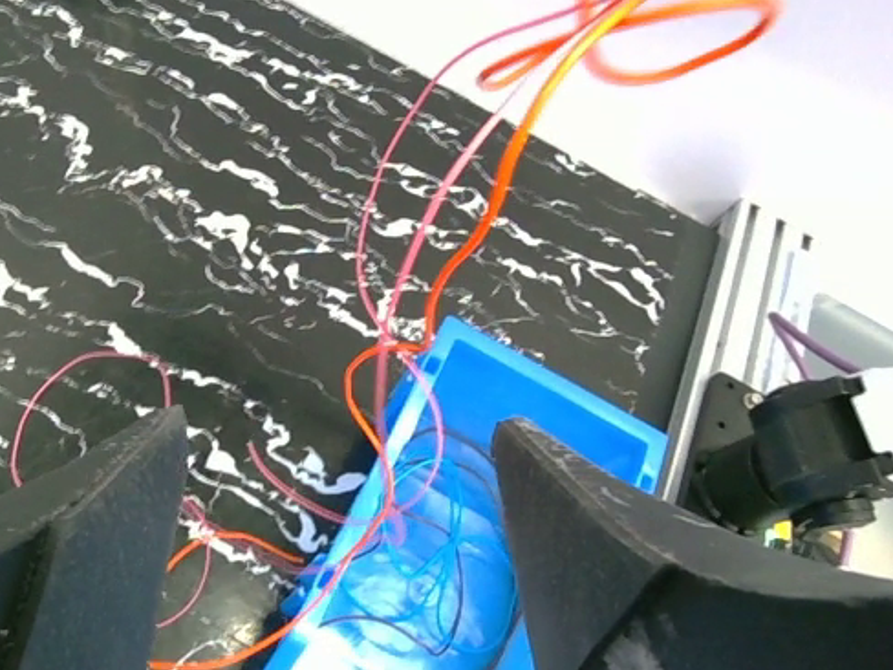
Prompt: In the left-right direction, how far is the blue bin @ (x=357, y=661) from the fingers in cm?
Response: Maybe 0.4 centimeters to the right.

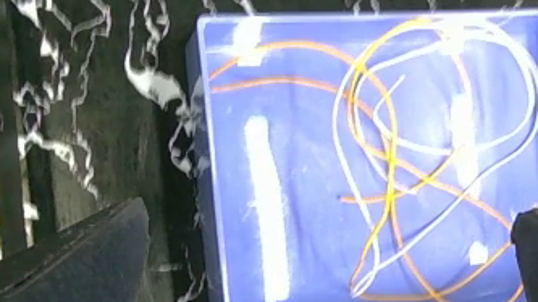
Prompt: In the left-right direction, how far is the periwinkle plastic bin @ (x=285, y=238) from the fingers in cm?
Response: Maybe 3.0 centimeters to the left.

